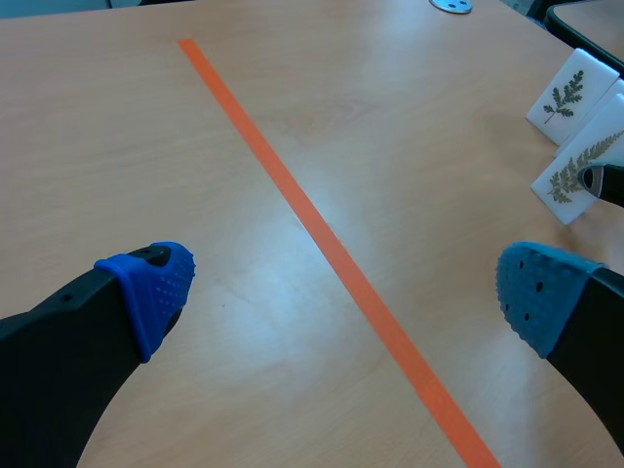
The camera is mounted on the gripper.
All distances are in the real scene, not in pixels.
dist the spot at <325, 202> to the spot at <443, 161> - 138 mm
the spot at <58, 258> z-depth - 276 mm
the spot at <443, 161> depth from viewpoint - 388 mm
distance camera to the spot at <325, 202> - 339 mm
